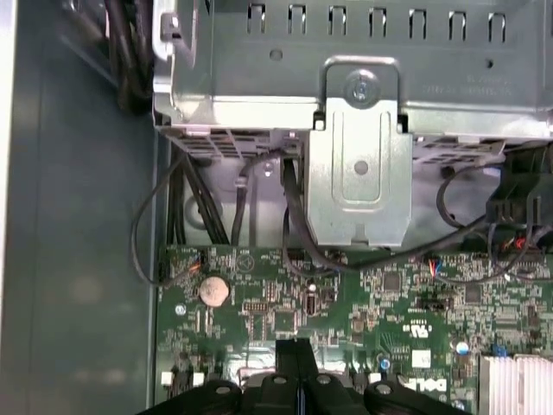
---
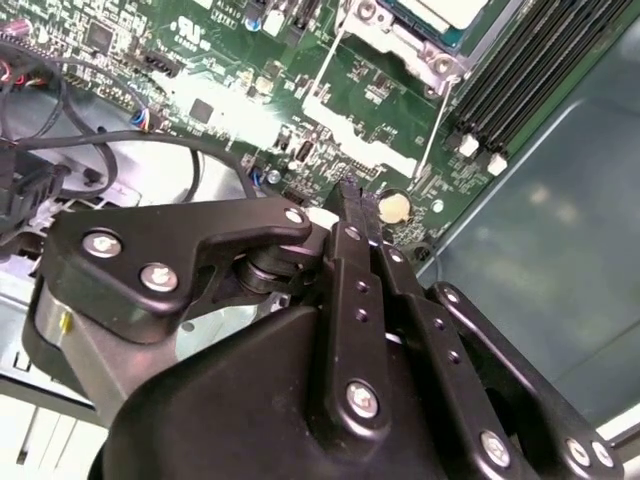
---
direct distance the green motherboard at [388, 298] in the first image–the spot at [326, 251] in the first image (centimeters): 5.5
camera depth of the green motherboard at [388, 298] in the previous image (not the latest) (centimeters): 23.9
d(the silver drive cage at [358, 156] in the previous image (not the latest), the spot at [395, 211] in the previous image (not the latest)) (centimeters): 3.1
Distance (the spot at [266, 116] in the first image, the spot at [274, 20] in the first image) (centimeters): 4.5
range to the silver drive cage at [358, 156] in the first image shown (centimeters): 15.8
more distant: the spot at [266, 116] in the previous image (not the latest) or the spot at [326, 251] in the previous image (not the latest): spot at [326, 251] in the previous image (not the latest)
